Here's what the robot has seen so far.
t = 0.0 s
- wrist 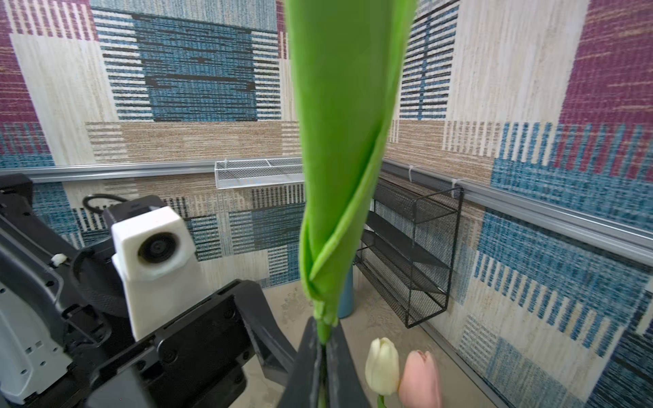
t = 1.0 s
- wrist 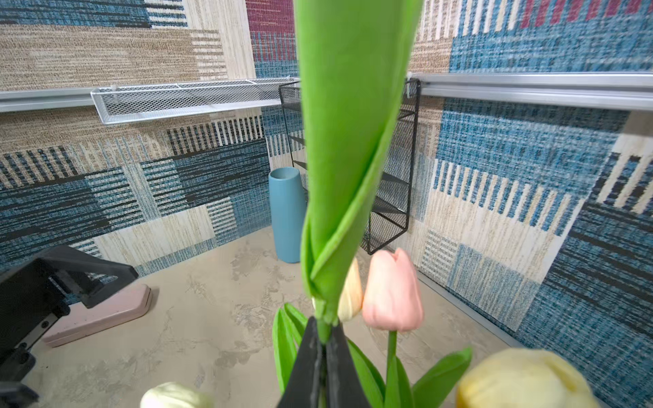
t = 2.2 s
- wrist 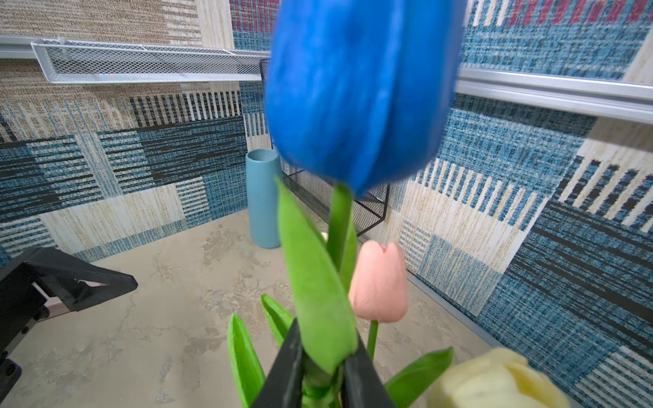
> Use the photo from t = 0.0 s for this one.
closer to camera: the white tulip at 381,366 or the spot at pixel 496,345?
white tulip at 381,366
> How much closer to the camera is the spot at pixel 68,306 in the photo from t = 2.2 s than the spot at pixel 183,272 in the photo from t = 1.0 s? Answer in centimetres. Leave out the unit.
36.1
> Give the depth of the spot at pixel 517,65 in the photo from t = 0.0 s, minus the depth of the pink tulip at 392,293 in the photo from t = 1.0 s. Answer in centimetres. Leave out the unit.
25.4
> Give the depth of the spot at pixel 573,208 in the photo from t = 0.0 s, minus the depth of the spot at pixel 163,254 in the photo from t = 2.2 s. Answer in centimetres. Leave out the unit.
-19.8
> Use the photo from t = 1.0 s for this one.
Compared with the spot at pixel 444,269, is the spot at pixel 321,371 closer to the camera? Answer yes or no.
Yes
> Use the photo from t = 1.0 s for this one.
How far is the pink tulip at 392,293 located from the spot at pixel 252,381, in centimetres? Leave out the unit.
36.1
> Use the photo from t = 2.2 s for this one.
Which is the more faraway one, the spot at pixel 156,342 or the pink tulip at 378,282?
spot at pixel 156,342
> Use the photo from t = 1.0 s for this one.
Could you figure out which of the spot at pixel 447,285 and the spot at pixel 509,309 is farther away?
spot at pixel 447,285
